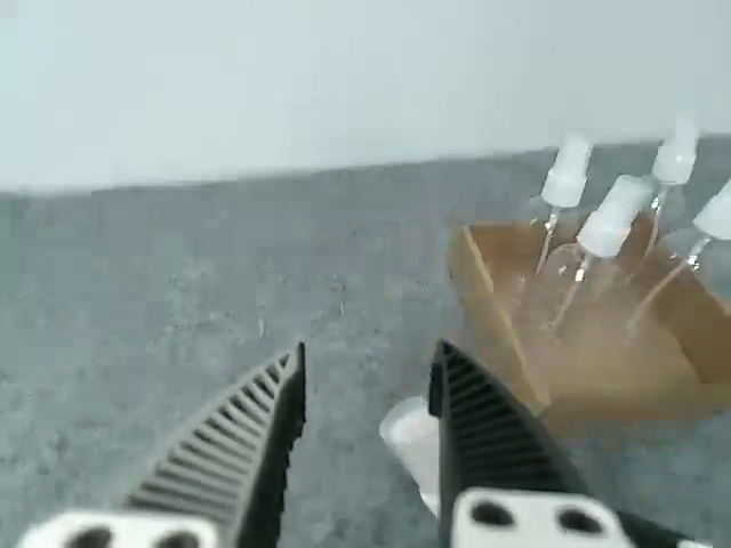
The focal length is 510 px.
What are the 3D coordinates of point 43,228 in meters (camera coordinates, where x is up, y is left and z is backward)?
(0.040, 0.260, -0.421)

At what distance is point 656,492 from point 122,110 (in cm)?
48.3

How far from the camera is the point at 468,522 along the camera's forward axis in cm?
7.1

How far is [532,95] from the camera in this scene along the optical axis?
0.533 m

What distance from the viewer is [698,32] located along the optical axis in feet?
1.672

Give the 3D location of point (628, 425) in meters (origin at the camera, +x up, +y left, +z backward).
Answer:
(-0.089, -0.160, -0.313)

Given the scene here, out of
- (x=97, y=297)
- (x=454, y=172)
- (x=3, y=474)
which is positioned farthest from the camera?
(x=454, y=172)

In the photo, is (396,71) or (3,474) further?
(396,71)

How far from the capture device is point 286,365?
0.380 feet

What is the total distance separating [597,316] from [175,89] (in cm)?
39.4

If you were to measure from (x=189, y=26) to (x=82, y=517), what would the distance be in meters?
0.418

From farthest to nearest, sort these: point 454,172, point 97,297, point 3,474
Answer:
point 454,172 > point 97,297 > point 3,474

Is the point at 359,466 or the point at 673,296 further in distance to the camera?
the point at 673,296

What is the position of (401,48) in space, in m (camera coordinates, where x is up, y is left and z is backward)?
(0.207, -0.034, -0.465)

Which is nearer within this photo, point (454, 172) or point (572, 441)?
point (572, 441)

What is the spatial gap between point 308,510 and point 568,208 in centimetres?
24.3

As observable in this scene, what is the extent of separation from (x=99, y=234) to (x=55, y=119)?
0.356 feet

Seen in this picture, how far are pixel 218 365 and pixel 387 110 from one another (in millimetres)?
302

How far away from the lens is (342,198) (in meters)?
0.473

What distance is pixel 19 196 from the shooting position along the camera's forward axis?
447mm

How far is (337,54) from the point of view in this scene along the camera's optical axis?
1.492 ft

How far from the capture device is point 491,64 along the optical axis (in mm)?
499

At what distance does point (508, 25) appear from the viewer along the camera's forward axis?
18.54 inches
